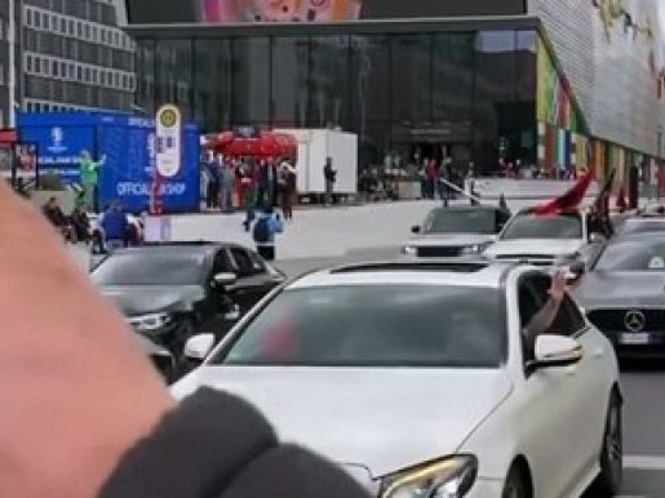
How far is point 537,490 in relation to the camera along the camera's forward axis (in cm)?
688

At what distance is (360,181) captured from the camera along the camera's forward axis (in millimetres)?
56085

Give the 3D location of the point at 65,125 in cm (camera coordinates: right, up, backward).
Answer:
(-666, 307, -3917)

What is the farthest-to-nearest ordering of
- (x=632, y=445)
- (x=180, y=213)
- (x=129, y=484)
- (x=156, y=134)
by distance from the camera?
(x=180, y=213), (x=156, y=134), (x=632, y=445), (x=129, y=484)

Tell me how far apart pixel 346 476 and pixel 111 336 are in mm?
201

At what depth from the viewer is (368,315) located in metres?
7.91

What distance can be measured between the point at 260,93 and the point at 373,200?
48.9ft

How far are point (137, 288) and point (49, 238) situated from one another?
1489 cm

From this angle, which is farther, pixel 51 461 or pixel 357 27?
pixel 357 27

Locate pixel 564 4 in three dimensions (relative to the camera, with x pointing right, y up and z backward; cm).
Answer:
(1109, 1168, -7455)

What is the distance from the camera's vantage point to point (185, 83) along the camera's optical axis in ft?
224

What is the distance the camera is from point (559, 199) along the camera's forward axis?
28.3 metres

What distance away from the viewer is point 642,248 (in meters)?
18.0

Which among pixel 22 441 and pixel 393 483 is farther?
pixel 393 483

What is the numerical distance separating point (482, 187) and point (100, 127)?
17.6m

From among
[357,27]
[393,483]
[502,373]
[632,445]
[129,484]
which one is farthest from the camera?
[357,27]

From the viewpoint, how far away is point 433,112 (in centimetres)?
6437

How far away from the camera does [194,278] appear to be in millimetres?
16250

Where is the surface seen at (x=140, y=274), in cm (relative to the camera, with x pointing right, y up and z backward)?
(-202, -26, -1646)

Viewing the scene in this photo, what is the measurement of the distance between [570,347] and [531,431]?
783 mm

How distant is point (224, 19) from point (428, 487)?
61.3m

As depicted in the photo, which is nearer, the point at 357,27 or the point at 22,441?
the point at 22,441

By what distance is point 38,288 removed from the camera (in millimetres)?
1126
